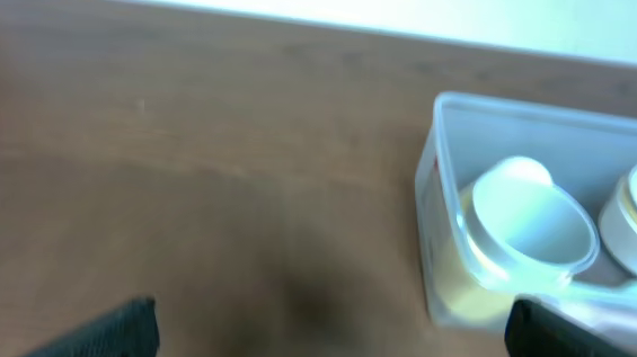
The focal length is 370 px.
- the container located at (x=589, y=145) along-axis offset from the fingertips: 0.258 m
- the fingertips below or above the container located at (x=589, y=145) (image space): Below
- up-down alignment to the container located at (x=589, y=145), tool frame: 0.041 m down
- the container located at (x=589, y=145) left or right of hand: Right
